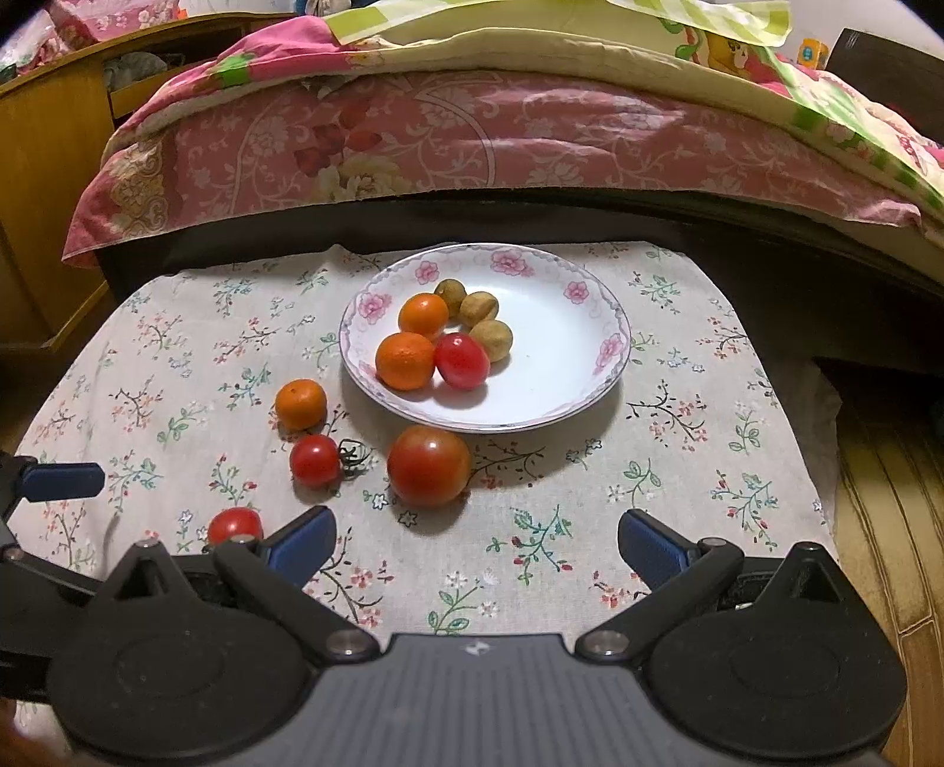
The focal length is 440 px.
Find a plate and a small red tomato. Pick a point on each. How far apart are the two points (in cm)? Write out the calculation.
Plate: at (568, 325), depth ~ 29.9 cm
Small red tomato: at (460, 358), depth ~ 24.6 cm
Difference across the image ~ 7.8 cm
Depth difference = 29.9 - 24.6 = 5.3 cm
Total distance = sqrt(difference across the image**2 + depth difference**2) = sqrt(7.8**2 + 5.3**2) = 9.4 cm
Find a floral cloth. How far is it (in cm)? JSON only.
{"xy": [169, 395], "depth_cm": 26.6}
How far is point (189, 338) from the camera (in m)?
0.31
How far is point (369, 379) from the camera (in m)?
0.24
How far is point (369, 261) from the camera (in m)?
0.38
